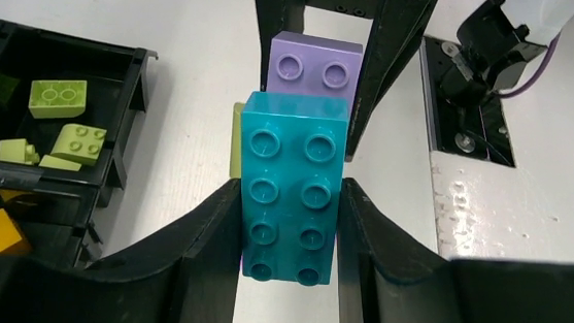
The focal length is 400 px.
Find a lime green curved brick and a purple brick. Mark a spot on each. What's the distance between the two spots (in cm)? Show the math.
Lime green curved brick: pixel (56, 99), depth: about 38.5 cm
Purple brick: pixel (308, 64), depth: about 13.7 cm
Offset in the image plane: about 23.9 cm
Depth offset = 38.5 - 13.7 = 24.8 cm
Straight-line distance = sqrt(offset in the image plane^2 + depth offset^2) = sqrt(23.9^2 + 24.8^2) = 34.4 cm
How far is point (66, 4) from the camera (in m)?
0.47
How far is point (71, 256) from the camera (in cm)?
27.3
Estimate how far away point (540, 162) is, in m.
0.55
